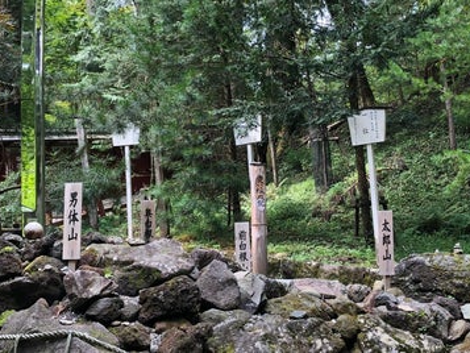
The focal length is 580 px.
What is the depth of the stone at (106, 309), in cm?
456.6
